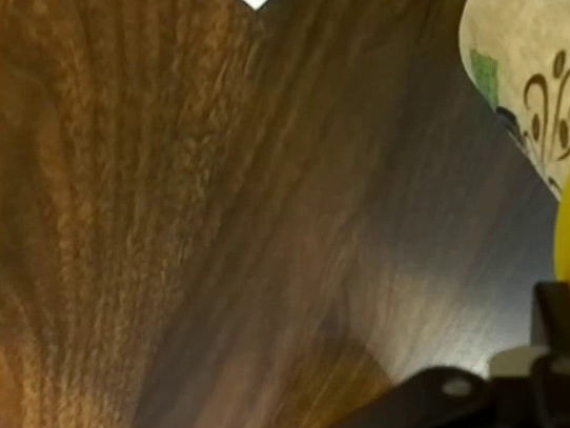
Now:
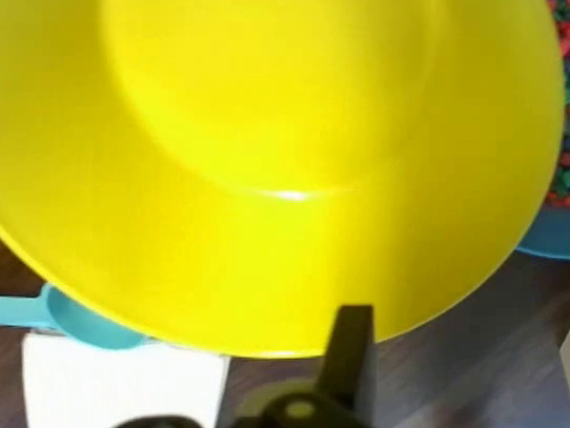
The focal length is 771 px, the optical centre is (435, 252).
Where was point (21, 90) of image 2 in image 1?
out of view
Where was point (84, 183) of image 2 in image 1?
out of view
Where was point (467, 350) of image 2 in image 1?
out of view
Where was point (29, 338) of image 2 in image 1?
out of view
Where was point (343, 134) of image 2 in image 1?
out of view
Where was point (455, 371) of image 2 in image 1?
out of view
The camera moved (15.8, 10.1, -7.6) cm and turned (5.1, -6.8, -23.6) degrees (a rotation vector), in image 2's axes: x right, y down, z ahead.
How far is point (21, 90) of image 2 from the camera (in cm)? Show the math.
Match in image 1: out of view, so can't triangulate
Depth ~ 22.9 cm
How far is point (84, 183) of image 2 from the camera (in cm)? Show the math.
Match in image 1: out of view, so can't triangulate
Depth ~ 25.2 cm
